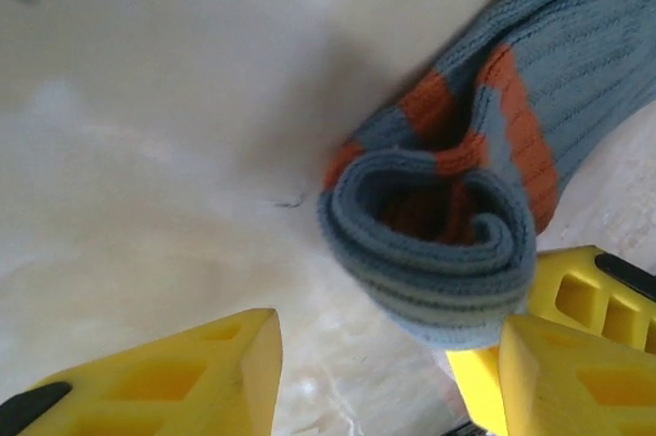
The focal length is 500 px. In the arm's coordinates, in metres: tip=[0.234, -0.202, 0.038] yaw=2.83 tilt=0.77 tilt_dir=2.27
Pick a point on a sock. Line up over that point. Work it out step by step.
Sock: at (538, 93)
Going straight down, the gripper lands at: (317, 247)
Gap right in the picture ≈ 0.052 m
Gap up in the picture ≈ 0.023 m
Picture right, in the arm's axes = (cos(yaw), sin(yaw)) = (cos(2.83), sin(2.83)) = (-0.952, 0.307)
Picture up, in the arm's axes = (-sin(yaw), cos(yaw)) = (-0.307, -0.952)
Move = gap right * picture right + gap up * picture up = 0.052 * (-0.952, 0.307) + 0.023 * (-0.307, -0.952) = (-0.057, -0.006) m
New position = tip + move = (0.234, -0.202) + (-0.057, -0.006) = (0.177, -0.208) m
Distance to move = sqrt((-0.057)^2 + (-0.006)^2) = 0.057 m
Lined up before the move (within 0.02 m)? 0.057 >= 0.02, so no
